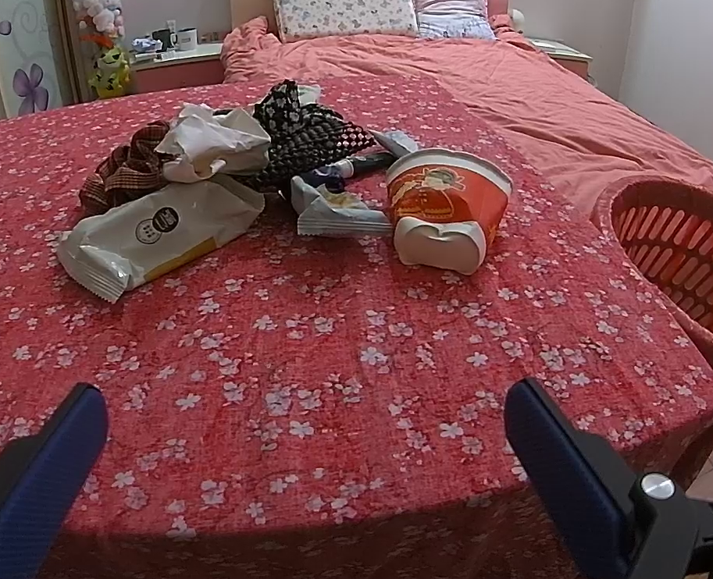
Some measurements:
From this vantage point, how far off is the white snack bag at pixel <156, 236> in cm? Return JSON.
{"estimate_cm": 27.7}
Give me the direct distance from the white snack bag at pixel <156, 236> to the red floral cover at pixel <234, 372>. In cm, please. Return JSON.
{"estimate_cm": 11.2}
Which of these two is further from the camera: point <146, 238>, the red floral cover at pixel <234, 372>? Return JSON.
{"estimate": "point <146, 238>"}
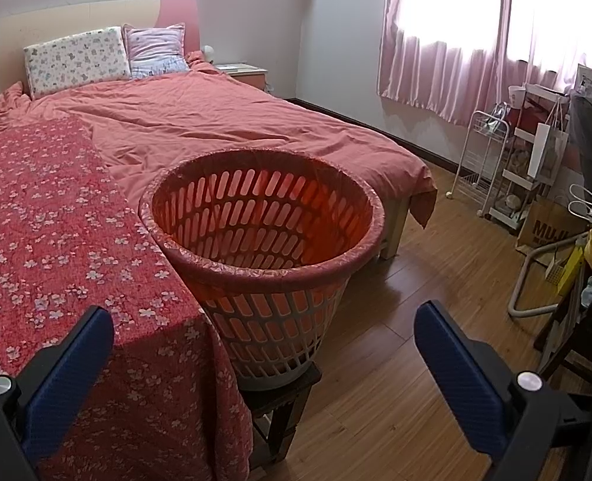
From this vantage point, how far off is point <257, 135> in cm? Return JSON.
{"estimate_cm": 123.9}
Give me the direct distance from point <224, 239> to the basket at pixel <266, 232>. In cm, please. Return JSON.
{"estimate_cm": 6.6}
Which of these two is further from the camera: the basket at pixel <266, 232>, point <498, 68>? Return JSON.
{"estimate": "point <498, 68>"}
